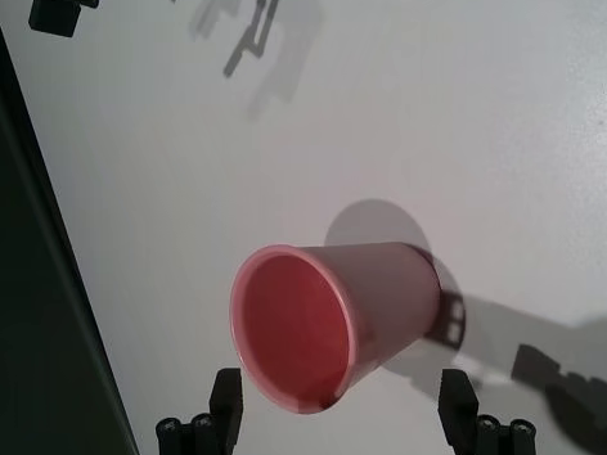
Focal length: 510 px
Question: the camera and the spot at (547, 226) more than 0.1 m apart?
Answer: Yep.

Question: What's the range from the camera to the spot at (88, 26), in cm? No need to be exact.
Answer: 45 cm.

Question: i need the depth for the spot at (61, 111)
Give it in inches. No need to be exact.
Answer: 20 in.

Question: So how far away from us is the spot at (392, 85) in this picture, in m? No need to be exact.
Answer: 0.25 m.

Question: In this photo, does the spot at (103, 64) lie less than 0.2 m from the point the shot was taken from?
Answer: Nope.

